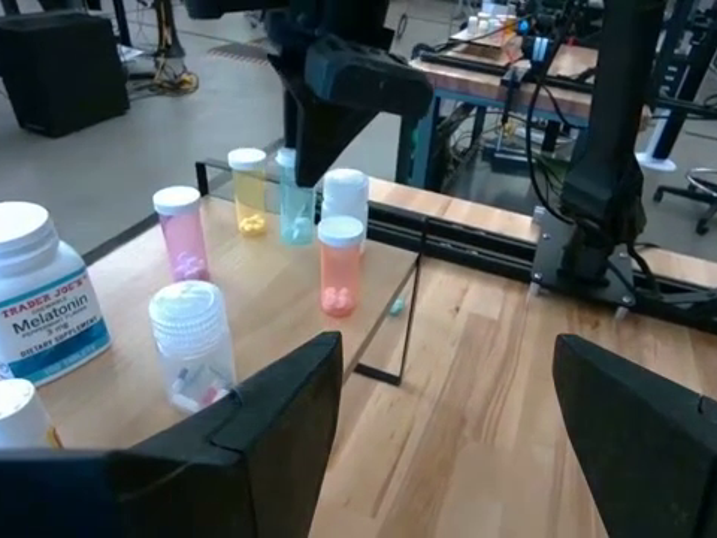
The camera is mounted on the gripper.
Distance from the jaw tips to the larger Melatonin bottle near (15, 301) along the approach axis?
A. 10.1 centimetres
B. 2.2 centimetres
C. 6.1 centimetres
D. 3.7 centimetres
A
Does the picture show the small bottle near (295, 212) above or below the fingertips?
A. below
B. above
B
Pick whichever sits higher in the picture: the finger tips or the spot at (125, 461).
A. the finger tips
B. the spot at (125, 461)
A
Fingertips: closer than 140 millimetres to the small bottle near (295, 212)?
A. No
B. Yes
A
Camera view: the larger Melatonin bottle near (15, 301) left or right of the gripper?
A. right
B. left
B
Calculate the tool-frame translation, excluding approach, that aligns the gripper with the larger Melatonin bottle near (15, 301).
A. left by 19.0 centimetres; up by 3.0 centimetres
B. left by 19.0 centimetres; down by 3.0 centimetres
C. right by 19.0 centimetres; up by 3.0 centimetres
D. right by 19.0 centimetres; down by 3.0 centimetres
B
